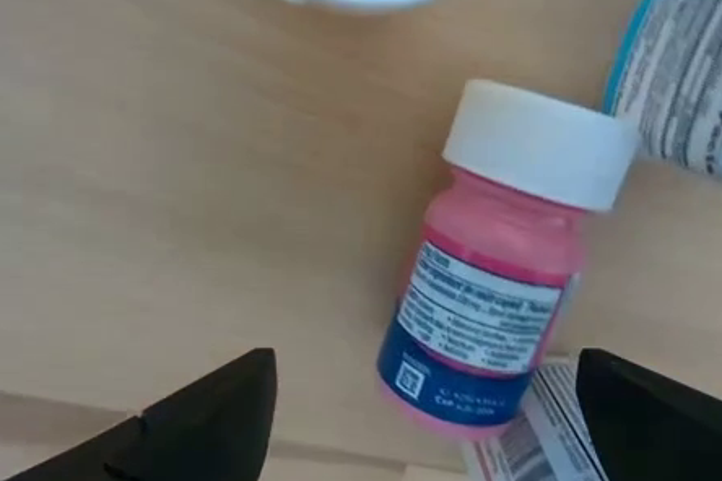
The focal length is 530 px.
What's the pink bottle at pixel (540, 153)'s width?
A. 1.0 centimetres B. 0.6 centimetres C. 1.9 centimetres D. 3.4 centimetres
D. 3.4 centimetres
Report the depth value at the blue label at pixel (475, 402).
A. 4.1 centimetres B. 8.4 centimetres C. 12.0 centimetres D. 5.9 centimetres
C. 12.0 centimetres
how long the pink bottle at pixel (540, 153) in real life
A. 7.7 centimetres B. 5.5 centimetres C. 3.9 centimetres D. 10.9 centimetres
A. 7.7 centimetres
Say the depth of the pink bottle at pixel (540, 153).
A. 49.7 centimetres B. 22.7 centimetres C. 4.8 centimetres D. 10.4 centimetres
D. 10.4 centimetres
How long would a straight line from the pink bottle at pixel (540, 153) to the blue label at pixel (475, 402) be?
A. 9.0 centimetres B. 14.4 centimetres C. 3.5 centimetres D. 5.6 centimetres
D. 5.6 centimetres
